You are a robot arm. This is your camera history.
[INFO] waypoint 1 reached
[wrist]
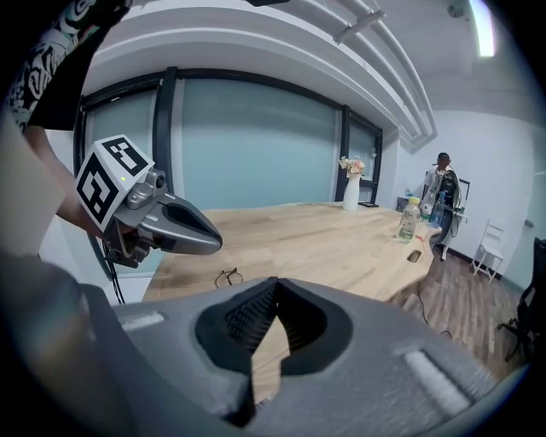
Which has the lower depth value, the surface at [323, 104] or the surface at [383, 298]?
the surface at [383, 298]
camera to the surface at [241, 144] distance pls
94.1 centimeters
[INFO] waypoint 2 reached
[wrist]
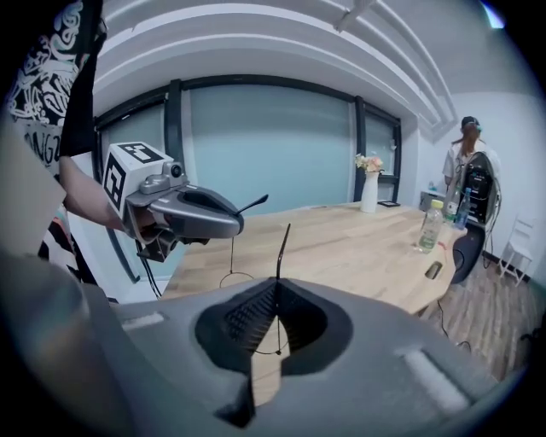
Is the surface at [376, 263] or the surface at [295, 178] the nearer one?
the surface at [376, 263]
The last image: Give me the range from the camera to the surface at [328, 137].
106.8 centimeters
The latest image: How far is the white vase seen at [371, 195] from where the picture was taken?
63.7 centimeters
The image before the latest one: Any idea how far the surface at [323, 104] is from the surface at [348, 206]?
115.9 centimeters
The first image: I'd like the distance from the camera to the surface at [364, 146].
146.0 centimeters
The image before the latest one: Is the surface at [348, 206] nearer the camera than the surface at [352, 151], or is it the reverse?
the surface at [348, 206]
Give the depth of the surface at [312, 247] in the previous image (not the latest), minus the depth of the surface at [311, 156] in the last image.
-72.7 centimeters
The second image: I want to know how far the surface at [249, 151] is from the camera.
95.6 centimeters
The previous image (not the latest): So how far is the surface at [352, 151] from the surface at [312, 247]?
164.2 centimeters
